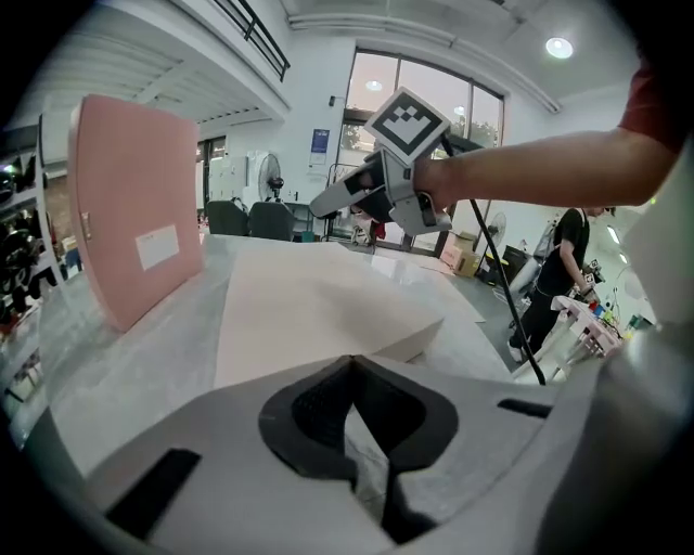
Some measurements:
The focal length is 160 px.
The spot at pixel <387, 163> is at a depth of 15 cm.
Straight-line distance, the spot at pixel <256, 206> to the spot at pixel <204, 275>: 128 cm.
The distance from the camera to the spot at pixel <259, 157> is 243 cm.
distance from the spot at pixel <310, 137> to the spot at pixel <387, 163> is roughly 351 cm
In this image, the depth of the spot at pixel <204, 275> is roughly 29 cm.
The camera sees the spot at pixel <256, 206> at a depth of 130 cm.
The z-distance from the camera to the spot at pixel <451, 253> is 307 cm.
